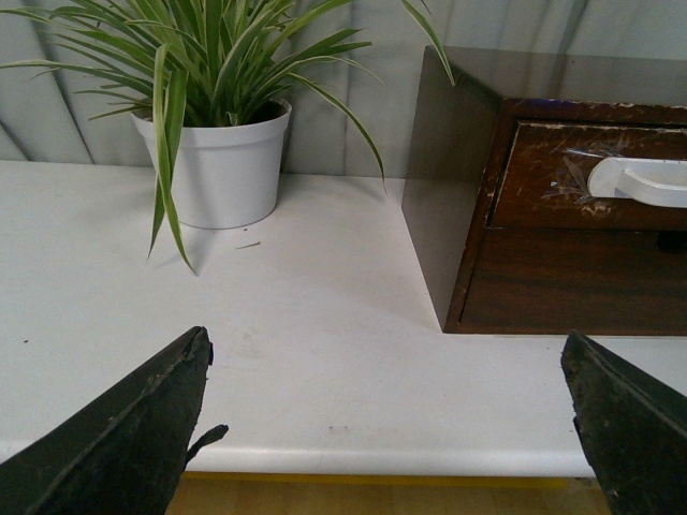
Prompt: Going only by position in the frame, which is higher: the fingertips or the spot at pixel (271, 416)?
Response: The fingertips are higher in the frame.

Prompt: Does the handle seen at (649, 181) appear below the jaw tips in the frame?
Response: No.

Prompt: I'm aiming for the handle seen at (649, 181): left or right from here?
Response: Confirmed: right.

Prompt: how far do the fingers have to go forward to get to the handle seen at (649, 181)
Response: About 18.6 centimetres along the axis.

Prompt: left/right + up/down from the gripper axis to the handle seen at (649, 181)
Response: Move the gripper 19.0 centimetres to the right and 2.2 centimetres down.

